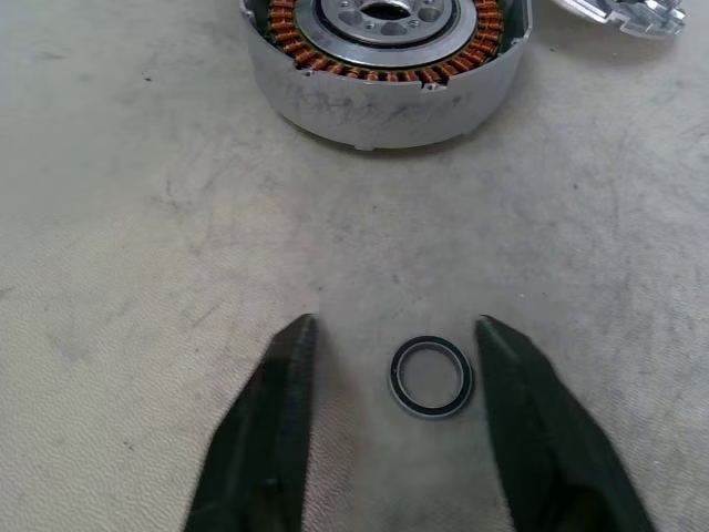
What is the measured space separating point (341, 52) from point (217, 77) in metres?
0.051

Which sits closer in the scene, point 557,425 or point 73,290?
point 557,425

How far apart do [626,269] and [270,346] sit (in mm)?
95

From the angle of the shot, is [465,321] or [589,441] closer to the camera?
[589,441]

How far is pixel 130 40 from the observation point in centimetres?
15.4

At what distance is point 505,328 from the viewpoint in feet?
0.285

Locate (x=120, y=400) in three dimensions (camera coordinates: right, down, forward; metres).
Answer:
(-0.052, 0.031, 0.099)

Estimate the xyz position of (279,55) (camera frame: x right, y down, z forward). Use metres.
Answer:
(-0.018, -0.055, 0.114)

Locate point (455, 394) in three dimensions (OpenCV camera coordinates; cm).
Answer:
(2.5, 2.9, 10.0)

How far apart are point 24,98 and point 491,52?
0.147 m

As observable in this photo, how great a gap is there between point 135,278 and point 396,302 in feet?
0.221

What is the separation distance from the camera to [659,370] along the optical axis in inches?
4.05

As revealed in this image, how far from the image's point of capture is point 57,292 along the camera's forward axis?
11.1 centimetres

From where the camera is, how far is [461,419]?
9.8 centimetres

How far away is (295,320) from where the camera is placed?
106mm

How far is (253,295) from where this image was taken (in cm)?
11.1

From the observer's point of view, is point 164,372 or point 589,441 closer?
point 589,441

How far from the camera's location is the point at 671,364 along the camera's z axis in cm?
10.4

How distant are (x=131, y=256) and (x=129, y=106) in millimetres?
56

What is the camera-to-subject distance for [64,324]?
0.107m

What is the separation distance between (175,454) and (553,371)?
0.260ft
